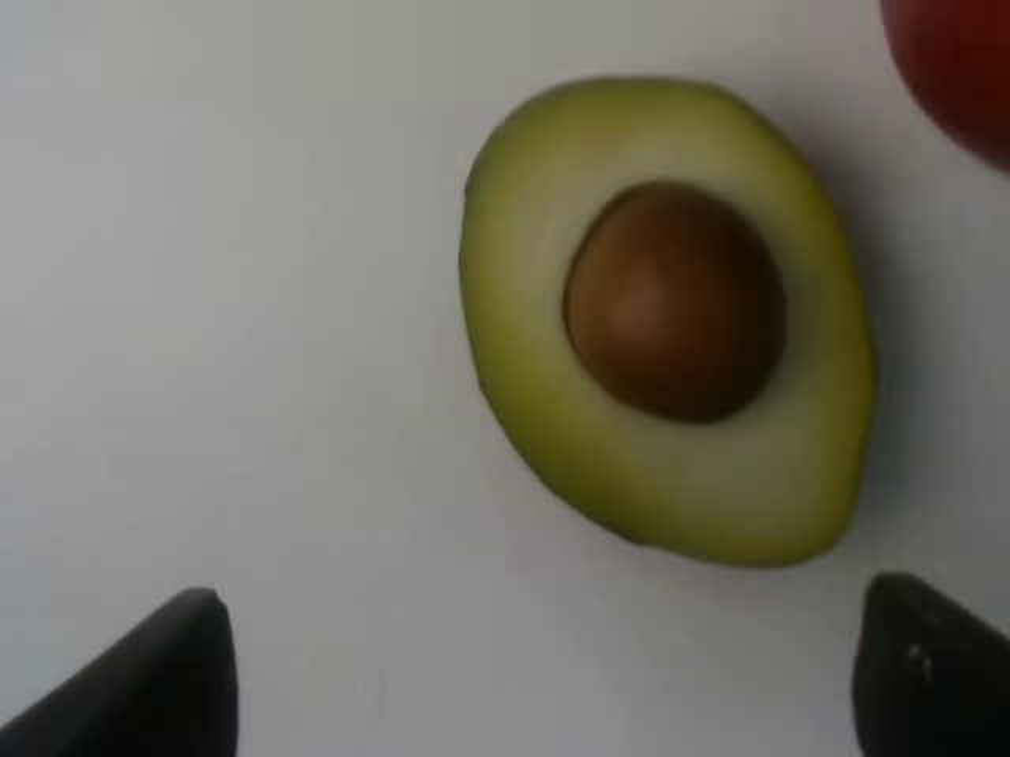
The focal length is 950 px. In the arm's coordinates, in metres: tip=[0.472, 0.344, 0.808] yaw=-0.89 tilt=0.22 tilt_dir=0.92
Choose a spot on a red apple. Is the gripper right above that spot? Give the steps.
Red apple: at (949, 43)
Where the gripper would land: (546, 494)
Offset right in the image ~ 0.054 m
Offset up in the image ~ 0.072 m
Image right, in the arm's axes = (cos(yaw), sin(yaw)) = (cos(-0.89), sin(-0.89)) = (0.629, -0.777)
Image up, in the arm's axes = (-sin(yaw), cos(yaw)) = (0.777, 0.629)
Move = offset right * image right + offset up * image up = 0.054 * (0.629, -0.777) + 0.072 * (0.777, 0.629) = (0.090, 0.003) m
New position = tip + move = (0.472, 0.344) + (0.090, 0.003) = (0.562, 0.347) m
Distance to move = sqrt(0.090**2 + 0.003**2) = 0.090 m
Lined up (within 0.02 m)? 0.090 >= 0.02, so no
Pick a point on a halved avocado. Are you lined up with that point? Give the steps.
Halved avocado: at (668, 324)
Where the gripper would land: (546, 494)
Offset right in the image ~ 0.019 m
Offset up in the image ~ 0.033 m
Image right, in the arm's axes = (cos(yaw), sin(yaw)) = (cos(-0.89), sin(-0.89)) = (0.629, -0.777)
Image up, in the arm's axes = (-sin(yaw), cos(yaw)) = (0.777, 0.629)
Move = offset right * image right + offset up * image up = 0.019 * (0.629, -0.777) + 0.033 * (0.777, 0.629) = (0.038, 0.006) m
New position = tip + move = (0.472, 0.344) + (0.038, 0.006) = (0.510, 0.350) m
Distance to move = sqrt(0.038**2 + 0.006**2) = 0.038 m
Lined up (within 0.02 m)? 0.038 >= 0.02, so no
